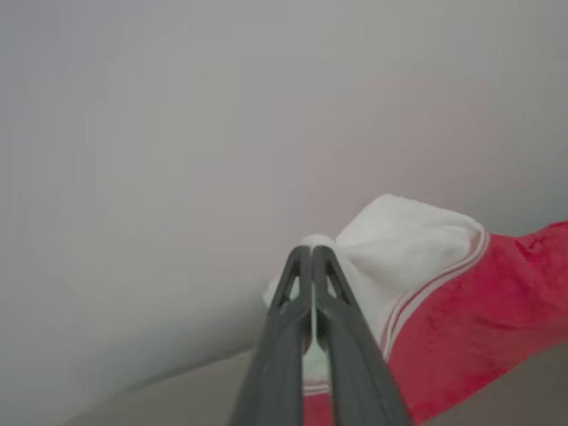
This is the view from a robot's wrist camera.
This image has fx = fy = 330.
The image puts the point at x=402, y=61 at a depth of 26.7 centimeters.
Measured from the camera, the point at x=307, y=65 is 25.8 centimeters away.
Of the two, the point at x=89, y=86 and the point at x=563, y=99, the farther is the point at x=563, y=99.
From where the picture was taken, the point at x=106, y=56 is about 23.8 centimeters away.
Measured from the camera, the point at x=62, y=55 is 23.3 centimeters away.
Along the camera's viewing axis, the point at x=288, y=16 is 23.8 centimeters out.
